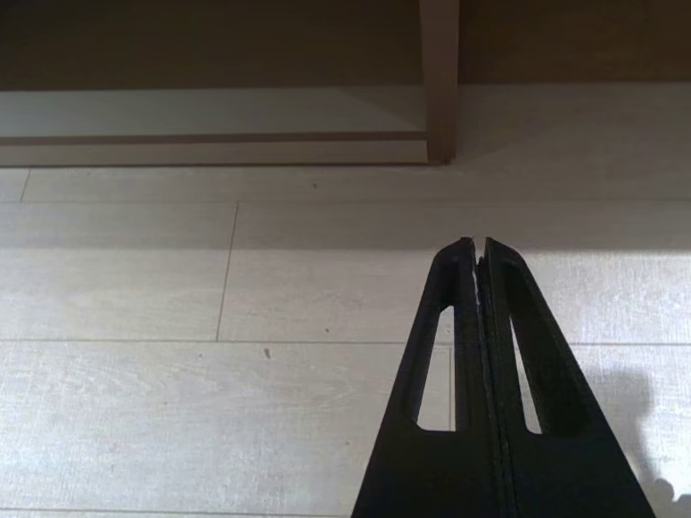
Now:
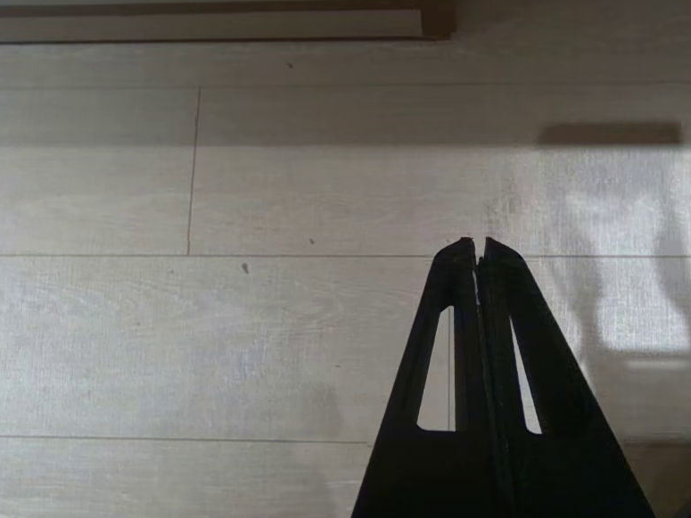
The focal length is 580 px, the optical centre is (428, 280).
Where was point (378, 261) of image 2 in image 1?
[386, 348]
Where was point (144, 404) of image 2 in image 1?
[164, 478]
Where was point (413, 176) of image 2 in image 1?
[418, 275]
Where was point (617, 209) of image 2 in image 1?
[597, 303]
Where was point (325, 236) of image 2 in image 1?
[340, 326]
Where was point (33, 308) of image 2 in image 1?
[71, 388]
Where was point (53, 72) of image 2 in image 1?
[115, 189]
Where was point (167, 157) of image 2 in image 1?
[205, 258]
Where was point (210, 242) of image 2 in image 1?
[237, 330]
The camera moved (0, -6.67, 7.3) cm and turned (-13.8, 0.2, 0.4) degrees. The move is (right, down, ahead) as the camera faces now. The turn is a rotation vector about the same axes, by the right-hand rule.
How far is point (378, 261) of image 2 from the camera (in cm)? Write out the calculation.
In image 1: (386, 348)
Lens distortion: small
Corrected for the turn = (386, 348) rotated by (13.8, -0.2, -0.4) degrees = (384, 208)
Parallax in y = 208 - 261 = -53 px
Pixels from centre = 208 - 280 = -72 px
Depth = (focal length * move down - pixels from centre * move ahead) / parallax = (580 * (-6.67) - (-72) * 7.3) / (-53) = (-3868.6 - (-525.6)) / (-53) = -3343 / (-53) = 63.1 cm
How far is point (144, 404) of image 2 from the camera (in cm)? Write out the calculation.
In image 1: (164, 478)
Lens distortion: small
Corrected for the turn = (164, 478) rotated by (13.8, -0.2, -0.4) degrees = (176, 333)
Parallax in y = 333 - 404 = -71 px
Pixels from centre = 333 - 280 = 53 px
Depth = (focal length * move down - pixels from centre * move ahead) / parallax = (580 * (-6.67) - 53 * 7.3) / (-71) = (-3868.6 - 386.9) / (-71) = -4255.5 / (-71) = 59.9 cm
